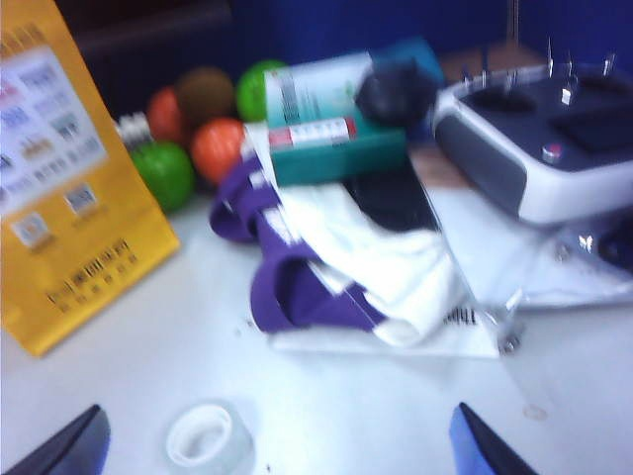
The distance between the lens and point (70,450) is 8.0 cm.
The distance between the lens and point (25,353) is 36.6 cm.
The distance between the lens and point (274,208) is 36.1 cm.
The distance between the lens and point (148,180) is 47.8 cm.
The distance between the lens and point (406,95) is 34.3 cm.
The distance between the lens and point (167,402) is 29.7 cm.
